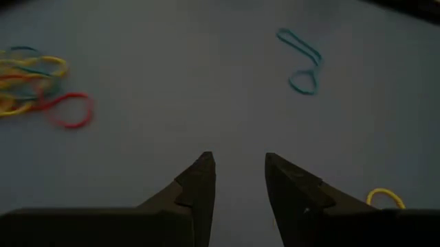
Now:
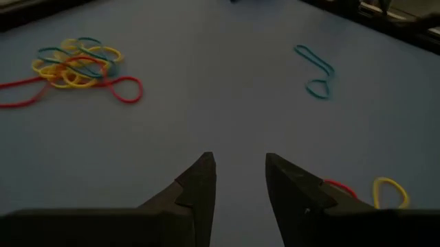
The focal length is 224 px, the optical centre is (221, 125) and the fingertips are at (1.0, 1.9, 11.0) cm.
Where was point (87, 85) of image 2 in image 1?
[18, 111]
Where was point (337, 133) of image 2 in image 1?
[326, 136]
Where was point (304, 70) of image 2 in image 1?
[288, 59]
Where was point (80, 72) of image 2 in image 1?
[10, 95]
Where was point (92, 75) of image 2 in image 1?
[25, 98]
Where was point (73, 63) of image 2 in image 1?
[2, 84]
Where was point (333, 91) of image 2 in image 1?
[320, 85]
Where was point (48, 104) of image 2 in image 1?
out of view
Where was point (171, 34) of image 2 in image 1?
[127, 33]
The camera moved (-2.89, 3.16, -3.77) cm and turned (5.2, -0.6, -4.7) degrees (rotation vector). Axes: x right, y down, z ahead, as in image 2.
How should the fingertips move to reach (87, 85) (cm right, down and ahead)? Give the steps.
Same point in image 1: (18, 111)
Lens distortion: small
Without the rotation = (18, 111) rotated by (-5.2, 0.6, 4.7) degrees = (24, 115)
Parallax in x = 24 - 87 = -63 px
Pixels from centre = 24 - 221 = -197 px
Depth = (focal length * move right - pixels from centre * move ahead) / parallax = (224 * (-2.89) - (-197) * (-3.77)) / (-63) = (-647.36 - 742.69) / (-63) = -1390.05 / (-63) = 22.1 cm
Right of the camera ≈ -13.4 cm
Down from the camera ≈ -4.0 cm
Offset = (right, down, depth) - fingertips = (-13.4, -4.0, 22.1) - (1.0, 1.9, 11.0) = (-14.4, -5.9, 11.1) cm
If I closed now, would that point be between the fingertips? no
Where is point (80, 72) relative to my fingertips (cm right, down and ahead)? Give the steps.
Same point in image 1: (10, 95)
Lens distortion: small
Without the rotation = (10, 95) rotated by (-5.2, 0.6, 4.7) degrees = (19, 99)
Parallax in x = 19 - 80 = -61 px
Pixels from centre = 19 - 221 = -202 px
Depth = (focal length * move right - pixels from centre * move ahead) / parallax = (224 * (-2.89) - (-202) * (-3.77)) / (-61) = (-647.36 - 761.54) / (-61) = -1408.9 / (-61) = 23.1 cm
Right of the camera ≈ -14.7 cm
Down from the camera ≈ -5.6 cm
Offset = (right, down, depth) - fingertips = (-14.7, -5.6, 23.1) - (1.0, 1.9, 11.0) = (-15.7, -7.5, 12.1) cm
If I closed now, would that point be between the fingertips? no
